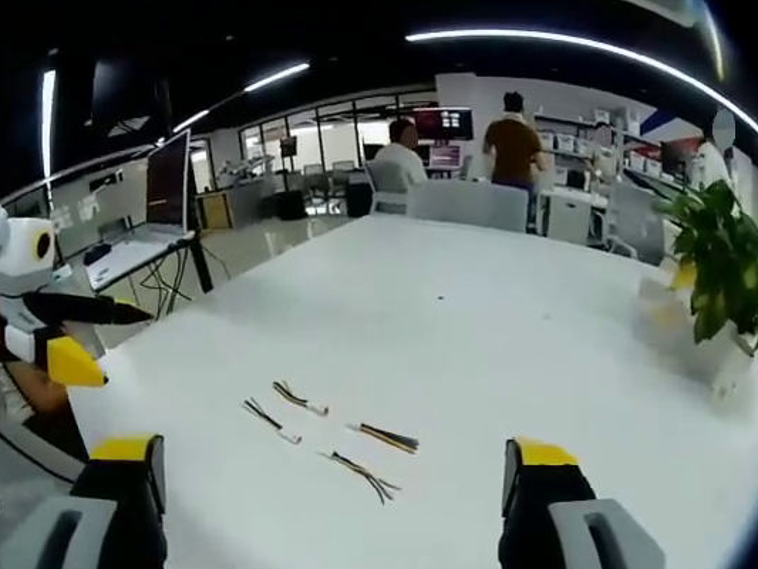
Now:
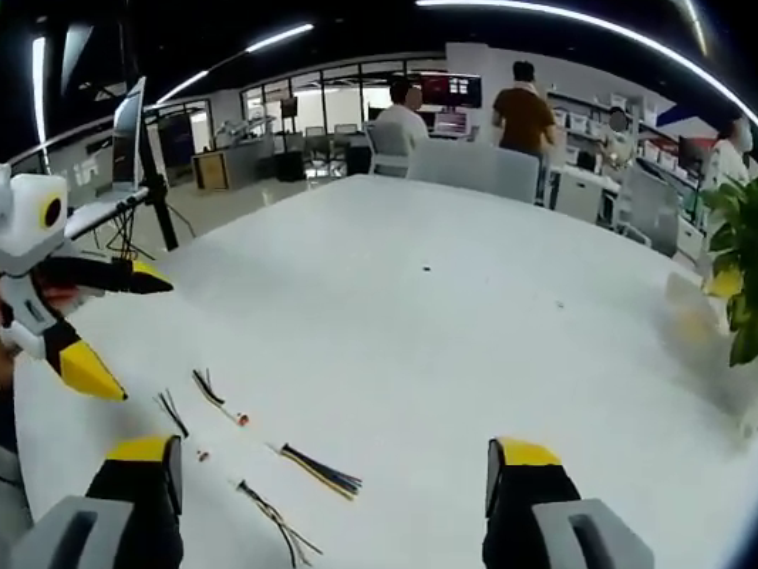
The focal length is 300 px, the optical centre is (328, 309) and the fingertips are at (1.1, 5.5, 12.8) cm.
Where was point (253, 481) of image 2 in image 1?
[342, 451]
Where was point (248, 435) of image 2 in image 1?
[330, 422]
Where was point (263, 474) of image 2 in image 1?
[349, 445]
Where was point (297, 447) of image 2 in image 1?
[370, 424]
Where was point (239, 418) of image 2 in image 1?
[323, 410]
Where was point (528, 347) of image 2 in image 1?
[527, 350]
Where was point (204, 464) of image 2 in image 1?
[299, 445]
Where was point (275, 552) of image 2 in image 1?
[366, 495]
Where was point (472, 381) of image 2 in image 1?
[488, 377]
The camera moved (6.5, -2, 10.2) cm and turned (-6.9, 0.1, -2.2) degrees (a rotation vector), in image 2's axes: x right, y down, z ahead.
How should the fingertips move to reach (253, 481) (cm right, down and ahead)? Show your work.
Same point in image 1: (342, 451)
Lens distortion: too large to triangulate
Depth ≈ 19.4 cm
Right of the camera ≈ -5.6 cm
Down from the camera ≈ 12.9 cm
Offset = (right, down, depth) - fingertips = (-5.6, 12.9, 19.4) - (1.1, 5.5, 12.8) = (-6.7, 7.4, 6.6) cm
Between the fingers? no
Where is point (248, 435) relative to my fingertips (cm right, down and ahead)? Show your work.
Same point in image 1: (330, 422)
Lens distortion: too large to triangulate
Depth ≈ 22.8 cm
Right of the camera ≈ -6.7 cm
Down from the camera ≈ 10.5 cm
Offset = (right, down, depth) - fingertips = (-6.7, 10.5, 22.8) - (1.1, 5.5, 12.8) = (-7.8, 5.0, 10.0) cm
Between the fingers? no
